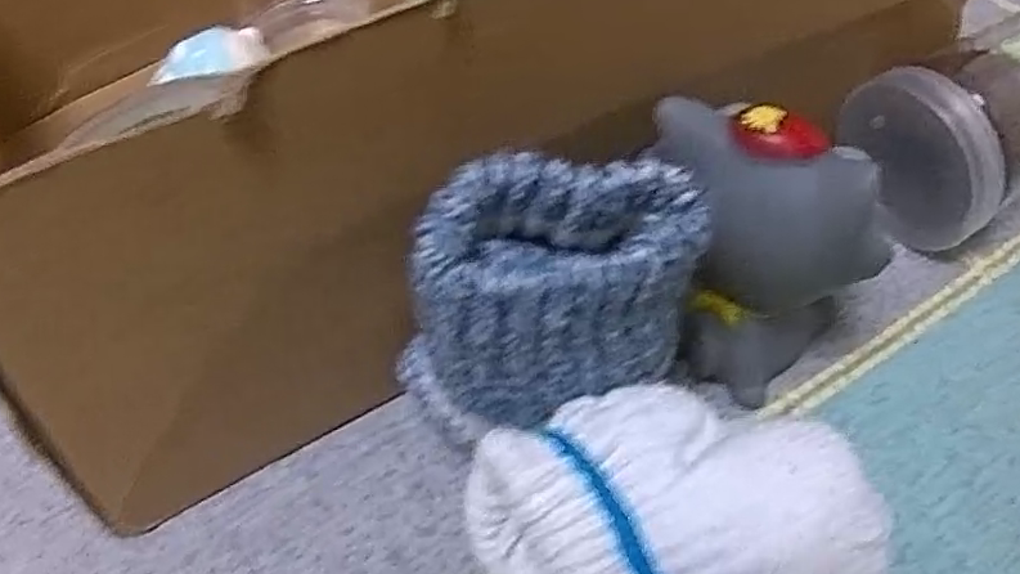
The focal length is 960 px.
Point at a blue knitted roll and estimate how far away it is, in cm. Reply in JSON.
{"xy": [552, 272], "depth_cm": 16.1}
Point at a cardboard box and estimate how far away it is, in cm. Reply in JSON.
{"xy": [180, 300], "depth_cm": 17.4}
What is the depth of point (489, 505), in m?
0.19
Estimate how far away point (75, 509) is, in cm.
22.1
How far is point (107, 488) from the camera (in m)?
0.20
